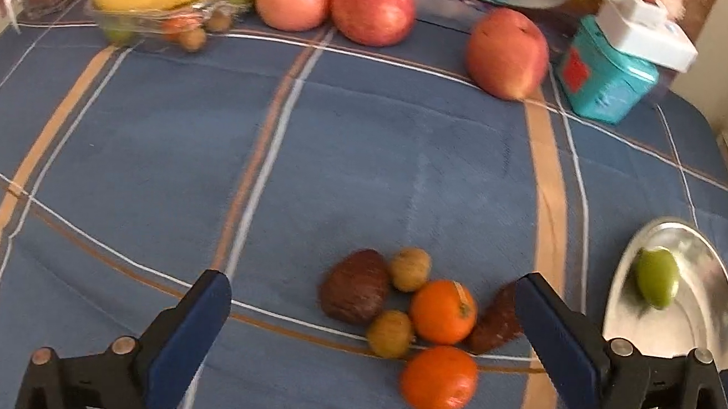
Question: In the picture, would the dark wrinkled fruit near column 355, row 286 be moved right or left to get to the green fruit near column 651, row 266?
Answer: Right.

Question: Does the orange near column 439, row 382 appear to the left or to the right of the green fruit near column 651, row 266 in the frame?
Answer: Left.

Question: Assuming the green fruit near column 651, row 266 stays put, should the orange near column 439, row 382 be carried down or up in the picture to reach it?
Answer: Up.

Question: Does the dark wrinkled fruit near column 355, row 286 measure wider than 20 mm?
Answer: Yes.

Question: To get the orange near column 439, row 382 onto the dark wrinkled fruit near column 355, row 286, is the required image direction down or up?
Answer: Up.

